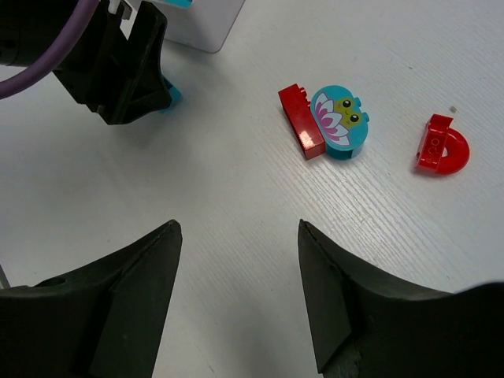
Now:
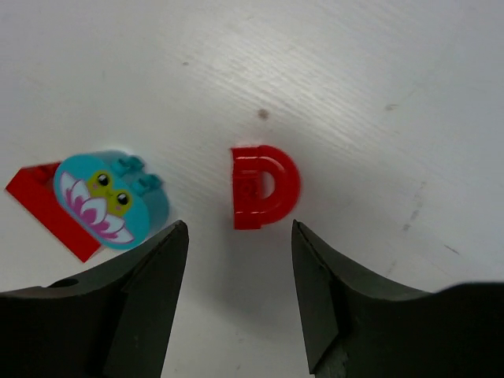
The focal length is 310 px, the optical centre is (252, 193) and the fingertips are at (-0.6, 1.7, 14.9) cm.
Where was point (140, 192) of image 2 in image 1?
[366, 119]
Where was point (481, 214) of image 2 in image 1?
out of view
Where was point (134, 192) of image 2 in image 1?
[363, 117]
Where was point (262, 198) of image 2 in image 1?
[441, 156]
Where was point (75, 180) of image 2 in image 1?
[328, 99]
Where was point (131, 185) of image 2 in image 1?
[362, 113]
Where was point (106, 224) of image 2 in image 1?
[335, 130]
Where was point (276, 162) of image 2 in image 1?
[456, 139]
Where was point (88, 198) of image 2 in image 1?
[331, 111]
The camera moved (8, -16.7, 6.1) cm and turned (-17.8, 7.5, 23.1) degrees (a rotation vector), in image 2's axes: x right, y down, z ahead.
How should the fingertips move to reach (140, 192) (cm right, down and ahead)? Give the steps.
In image 1: (366, 119)
Lens distortion: small
Corrected for the turn = (366, 119) rotated by (17.8, -7.5, -23.1) degrees = (274, -26)
Parallax in y = -26 - 192 = -218 px
Pixels from centre = -26 - 193 = -219 px
Depth = (focal length * move down - pixels from centre * move ahead) / parallax = (310 * (-16.7) - (-219) * 6.1) / (-218) = (-5177 - (-1335.9)) / (-218) = -3841.1 / (-218) = 17.6 cm
Right of the camera = (x - centre x) * depth / focal length = (140 - 252) * 17.6 / 310 = -6.4 cm
Down from the camera = (y - centre y) * depth / focal length = (192 - 193) * 17.6 / 310 = -0.1 cm
Offset = (right, down, depth) - fingertips = (-6.4, -0.1, 17.6) - (-0.6, 1.7, 14.9) = (-5.8, -1.8, 2.7) cm
If I closed now, would that point be between the fingertips? no
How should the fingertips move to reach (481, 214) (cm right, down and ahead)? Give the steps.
In image 1: out of view, so can't triangulate
Depth ~ 18.5 cm
Right of the camera ~ 13.9 cm
Down from the camera ~ 1.3 cm
Offset = (right, down, depth) - fingertips = (13.9, 1.3, 18.5) - (-0.6, 1.7, 14.9) = (14.5, -0.4, 3.6) cm
If I closed now, would that point be between the fingertips? no
